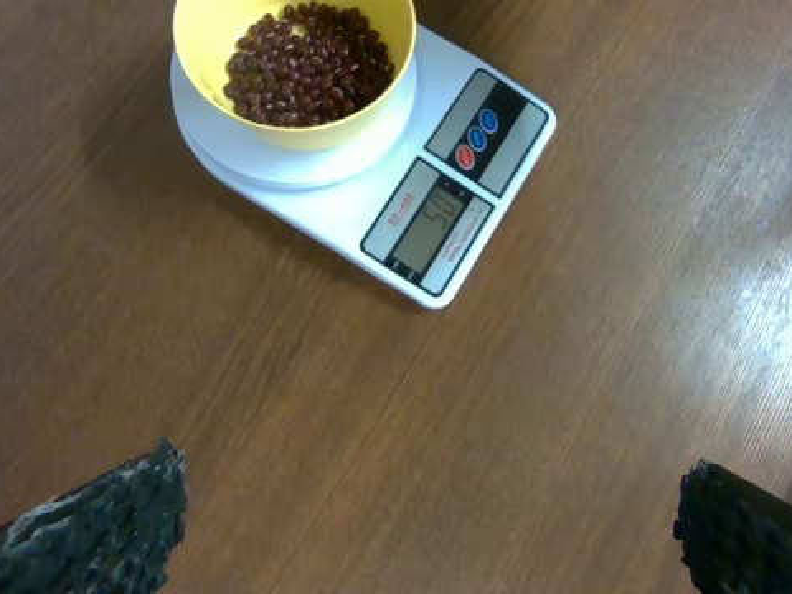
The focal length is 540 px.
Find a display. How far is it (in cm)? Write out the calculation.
Pixel: (443, 208)
Edge pixels: (406, 265), (450, 195)
Apparent size = √((450 − 406)² + (265 − 195)²) = 83 px
Real size ≈ 5.0 cm
Distance from the camera = focal length × real size / apparent size = 540 × 5.0 / 83 = 32.5 cm
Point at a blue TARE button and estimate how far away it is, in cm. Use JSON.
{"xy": [490, 122], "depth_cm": 33.4}
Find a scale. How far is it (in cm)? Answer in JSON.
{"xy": [398, 197], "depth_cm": 31.8}
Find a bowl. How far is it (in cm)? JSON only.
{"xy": [200, 27], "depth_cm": 27.5}
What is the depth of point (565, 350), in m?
0.329
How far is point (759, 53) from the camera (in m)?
0.383
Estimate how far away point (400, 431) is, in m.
0.312
